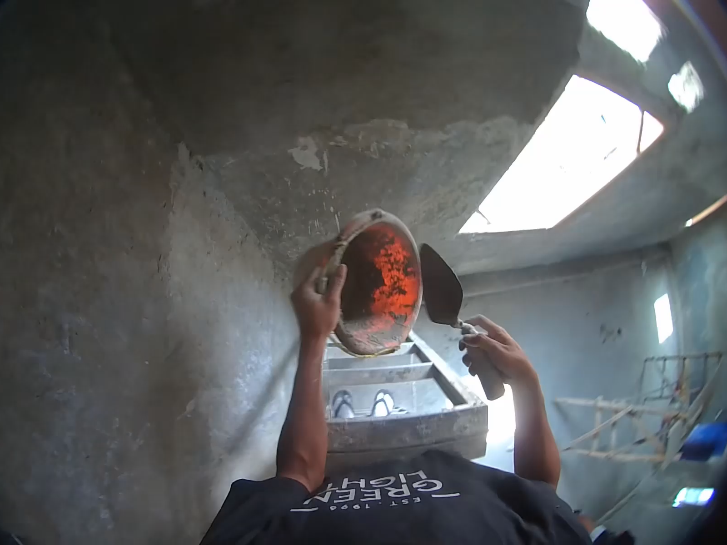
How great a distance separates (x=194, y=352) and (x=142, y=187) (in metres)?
0.40

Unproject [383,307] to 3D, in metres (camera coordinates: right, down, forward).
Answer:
(0.050, 0.086, 0.677)

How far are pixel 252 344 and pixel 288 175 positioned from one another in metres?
0.65

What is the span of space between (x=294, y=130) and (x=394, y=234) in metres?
0.35

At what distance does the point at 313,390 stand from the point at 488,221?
1.42 metres

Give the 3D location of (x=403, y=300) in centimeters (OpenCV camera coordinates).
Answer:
(9.6, 6.7, 66.5)

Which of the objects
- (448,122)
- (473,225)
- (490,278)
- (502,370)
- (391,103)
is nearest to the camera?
(502,370)

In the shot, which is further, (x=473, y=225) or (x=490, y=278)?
(x=490, y=278)

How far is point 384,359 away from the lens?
2205 mm

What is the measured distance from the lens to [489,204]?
1.48 meters

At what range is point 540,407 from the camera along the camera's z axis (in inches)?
13.38

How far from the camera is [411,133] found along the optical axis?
672 mm

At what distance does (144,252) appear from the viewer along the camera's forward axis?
16.06 inches

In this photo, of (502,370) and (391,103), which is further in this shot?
(391,103)

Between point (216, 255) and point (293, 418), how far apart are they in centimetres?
55.3

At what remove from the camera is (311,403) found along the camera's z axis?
380 mm

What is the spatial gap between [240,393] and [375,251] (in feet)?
2.13

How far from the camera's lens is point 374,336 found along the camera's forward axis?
1.923ft

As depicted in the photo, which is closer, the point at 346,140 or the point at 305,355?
the point at 305,355

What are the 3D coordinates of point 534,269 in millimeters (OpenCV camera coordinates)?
(1626, -31, 2294)

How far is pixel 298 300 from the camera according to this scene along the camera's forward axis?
424 millimetres

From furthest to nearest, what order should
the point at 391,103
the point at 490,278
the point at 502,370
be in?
the point at 490,278, the point at 391,103, the point at 502,370

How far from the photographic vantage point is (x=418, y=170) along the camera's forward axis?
2.757ft
